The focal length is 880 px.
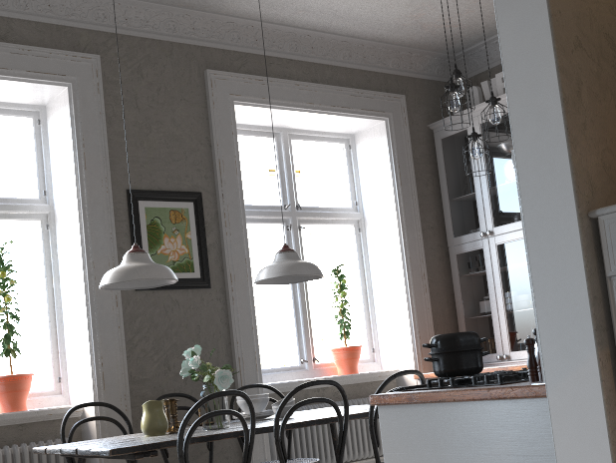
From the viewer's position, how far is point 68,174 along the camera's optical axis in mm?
5213

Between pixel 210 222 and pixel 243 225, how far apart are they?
24cm

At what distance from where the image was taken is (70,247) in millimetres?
5194

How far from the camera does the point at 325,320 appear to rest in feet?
36.3

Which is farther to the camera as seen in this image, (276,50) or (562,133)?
(276,50)

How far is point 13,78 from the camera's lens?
16.5 ft

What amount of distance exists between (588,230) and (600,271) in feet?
0.37

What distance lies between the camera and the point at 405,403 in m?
2.86

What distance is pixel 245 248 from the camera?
18.8ft

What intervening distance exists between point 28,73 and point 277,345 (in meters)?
6.08

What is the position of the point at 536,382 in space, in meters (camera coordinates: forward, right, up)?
(2.59, 0.67, -0.44)

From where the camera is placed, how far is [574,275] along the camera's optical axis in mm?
2309

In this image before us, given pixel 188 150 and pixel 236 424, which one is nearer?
pixel 236 424

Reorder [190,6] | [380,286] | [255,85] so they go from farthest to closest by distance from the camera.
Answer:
1. [380,286]
2. [255,85]
3. [190,6]

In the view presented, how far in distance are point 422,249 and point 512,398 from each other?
4.18 meters

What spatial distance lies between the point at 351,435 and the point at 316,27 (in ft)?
9.36

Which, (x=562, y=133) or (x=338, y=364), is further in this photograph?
(x=338, y=364)

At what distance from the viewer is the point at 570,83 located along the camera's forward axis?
7.82 ft

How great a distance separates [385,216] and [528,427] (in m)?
4.30

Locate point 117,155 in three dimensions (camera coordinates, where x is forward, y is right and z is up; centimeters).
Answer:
(533, -115, 46)

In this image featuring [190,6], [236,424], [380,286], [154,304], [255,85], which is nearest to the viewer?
[236,424]

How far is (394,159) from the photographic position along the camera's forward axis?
6.69m

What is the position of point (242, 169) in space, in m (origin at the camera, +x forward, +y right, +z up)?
(10.75, -0.79, 0.75)
